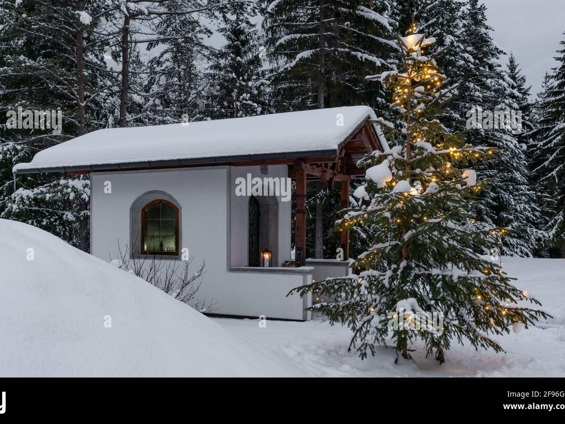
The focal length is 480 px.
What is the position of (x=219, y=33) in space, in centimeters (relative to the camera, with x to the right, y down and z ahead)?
(-322, -902, 2411)

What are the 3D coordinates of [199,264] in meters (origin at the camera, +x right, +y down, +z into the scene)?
(-1.69, 1.06, 9.70)

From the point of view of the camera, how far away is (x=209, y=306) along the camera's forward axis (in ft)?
31.1

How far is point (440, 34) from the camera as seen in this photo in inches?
778

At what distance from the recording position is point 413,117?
6143mm

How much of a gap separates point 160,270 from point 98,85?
13.5 m

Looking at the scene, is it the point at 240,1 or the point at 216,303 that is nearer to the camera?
the point at 216,303

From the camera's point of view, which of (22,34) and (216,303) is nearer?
(216,303)

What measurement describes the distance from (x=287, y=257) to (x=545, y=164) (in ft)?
49.1

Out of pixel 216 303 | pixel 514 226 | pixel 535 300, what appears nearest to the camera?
pixel 535 300

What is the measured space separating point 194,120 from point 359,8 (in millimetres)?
10339

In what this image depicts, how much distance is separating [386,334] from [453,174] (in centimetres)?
212

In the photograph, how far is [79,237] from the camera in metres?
19.3

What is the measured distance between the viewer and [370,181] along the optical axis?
621 centimetres

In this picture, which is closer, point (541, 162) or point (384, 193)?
point (384, 193)

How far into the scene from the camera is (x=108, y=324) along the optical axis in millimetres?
2831

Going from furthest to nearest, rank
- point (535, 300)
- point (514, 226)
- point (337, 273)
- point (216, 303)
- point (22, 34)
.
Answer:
point (514, 226) → point (22, 34) → point (337, 273) → point (216, 303) → point (535, 300)

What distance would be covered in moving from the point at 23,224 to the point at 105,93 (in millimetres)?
15825

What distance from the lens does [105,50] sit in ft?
58.3

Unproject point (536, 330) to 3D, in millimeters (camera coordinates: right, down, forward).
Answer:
(4415, 2059, 8539)

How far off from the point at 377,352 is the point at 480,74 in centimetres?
1908

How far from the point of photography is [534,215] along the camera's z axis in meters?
24.7

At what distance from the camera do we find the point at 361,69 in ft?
52.5
